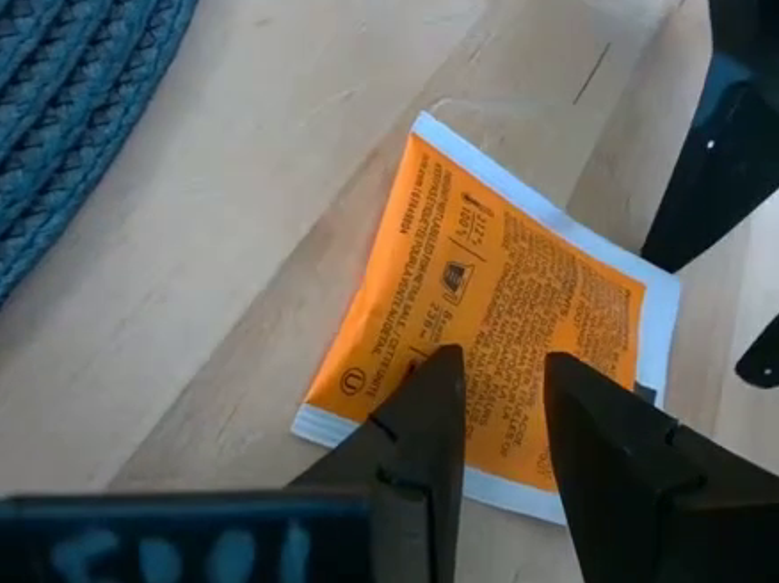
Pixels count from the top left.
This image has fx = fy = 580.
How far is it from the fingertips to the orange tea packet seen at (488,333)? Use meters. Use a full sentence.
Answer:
The distance from the fingertips to the orange tea packet seen at (488,333) is 0.011 m.
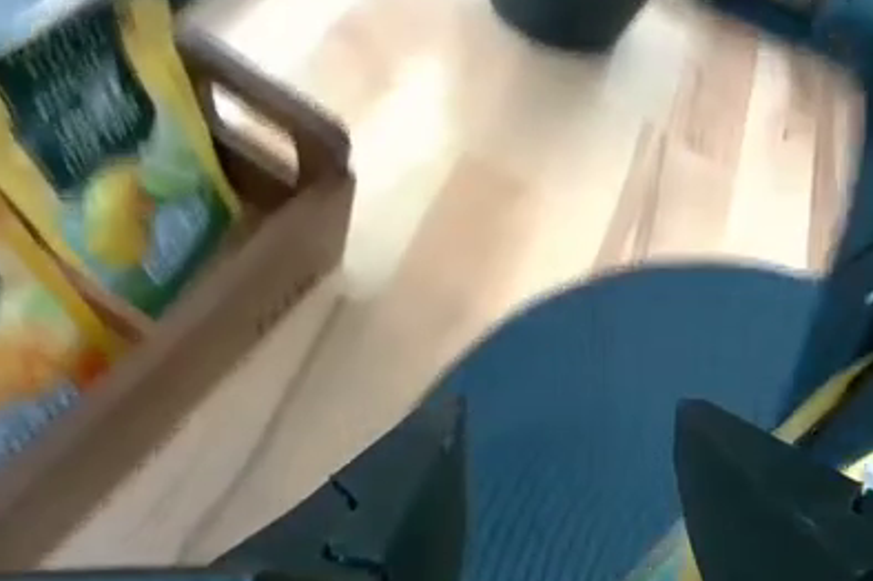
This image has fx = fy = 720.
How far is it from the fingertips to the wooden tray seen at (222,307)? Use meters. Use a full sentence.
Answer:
The distance from the fingertips to the wooden tray seen at (222,307) is 0.135 m.
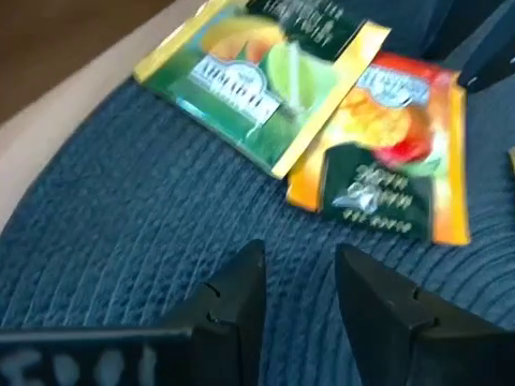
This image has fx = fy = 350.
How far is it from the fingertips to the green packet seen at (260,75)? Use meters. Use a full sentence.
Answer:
The distance from the fingertips to the green packet seen at (260,75) is 0.067 m.
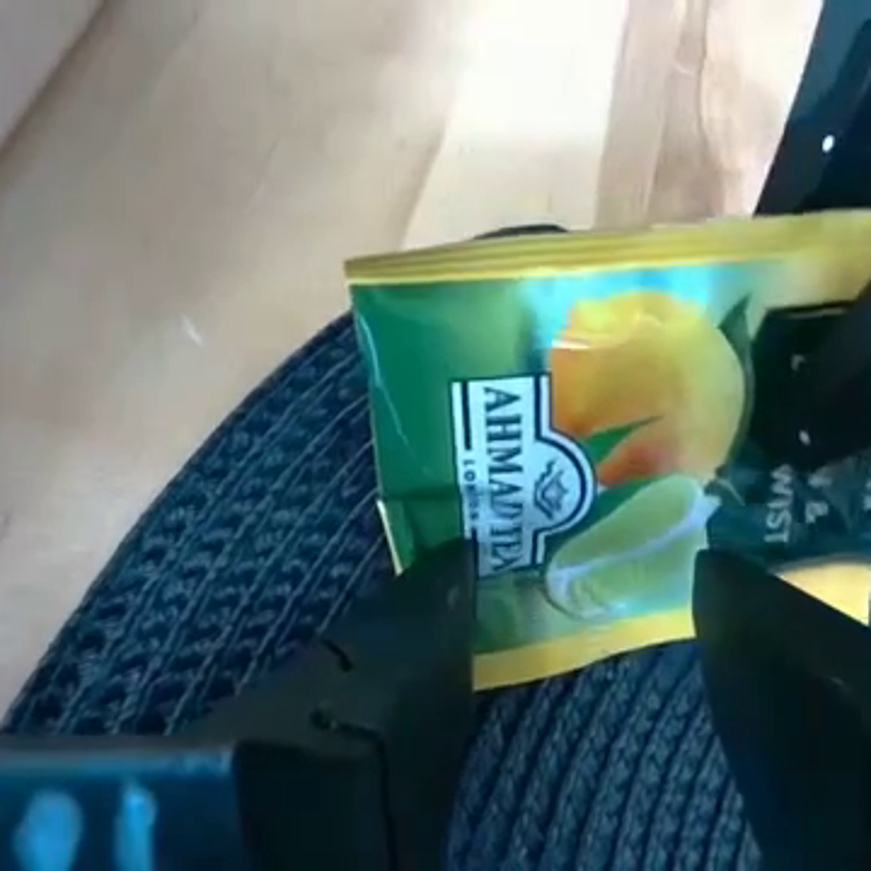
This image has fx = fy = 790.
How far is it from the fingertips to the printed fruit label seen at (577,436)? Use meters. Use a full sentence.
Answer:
The distance from the fingertips to the printed fruit label seen at (577,436) is 0.022 m.
